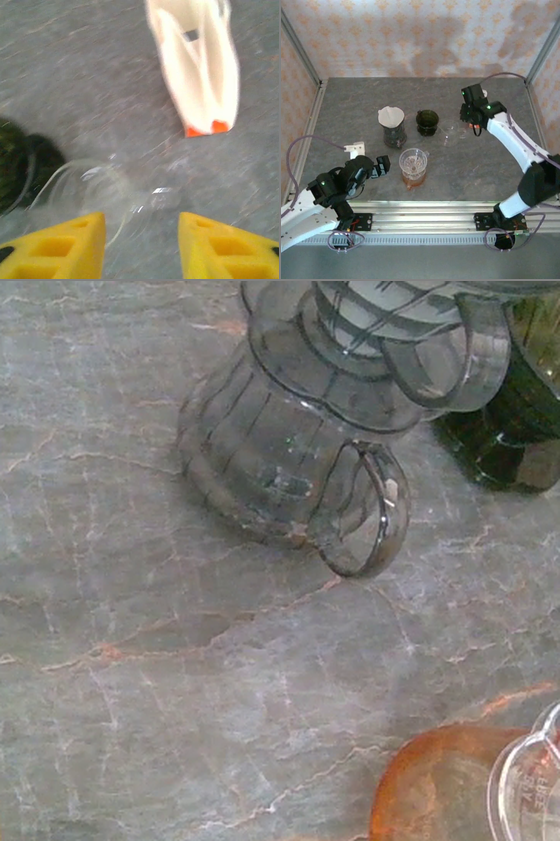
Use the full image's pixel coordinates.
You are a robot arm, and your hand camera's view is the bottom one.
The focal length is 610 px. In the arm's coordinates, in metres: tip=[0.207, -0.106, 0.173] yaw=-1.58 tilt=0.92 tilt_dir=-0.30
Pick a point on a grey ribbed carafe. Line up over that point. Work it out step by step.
Grey ribbed carafe: pixel (272, 450)
Where the gripper would land: (144, 840)
Gap right in the picture ≈ 0.032 m
Gap up in the picture ≈ 0.150 m
Picture right, in the arm's axes = (cos(yaw), sin(yaw)) = (cos(-1.58), sin(-1.58)) = (-0.009, -1.000)
Picture up, in the arm's axes = (-sin(yaw), cos(yaw)) = (1.000, -0.009)
Move = gap right · picture right + gap up · picture up = 0.032 · (-0.009, -1.000) + 0.150 · (1.000, -0.009) = (0.150, -0.033) m
New position = tip + move = (0.207, -0.106) + (0.150, -0.033) = (0.357, -0.139) m
Distance to move = √(0.150² + (-0.033)²) = 0.154 m
Lined up already (within 0.02 m)? 0.154 ≥ 0.02, so no
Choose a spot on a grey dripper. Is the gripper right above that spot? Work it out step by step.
Grey dripper: pixel (395, 297)
Where the gripper would land: (144, 840)
Gap right in the picture ≈ 0.041 m
Gap up in the picture ≈ 0.145 m
Picture right, in the arm's axes = (cos(yaw), sin(yaw)) = (cos(-1.58), sin(-1.58)) = (-0.009, -1.000)
Picture up, in the arm's axes = (-sin(yaw), cos(yaw)) = (1.000, -0.009)
Move = gap right · picture right + gap up · picture up = 0.041 · (-0.009, -1.000) + 0.145 · (1.000, -0.009) = (0.145, -0.042) m
New position = tip + move = (0.207, -0.106) + (0.145, -0.042) = (0.352, -0.148) m
Distance to move = √(0.145² + (-0.042)²) = 0.151 m
Lined up (within 0.02 m)? 0.151 ≥ 0.02, so no
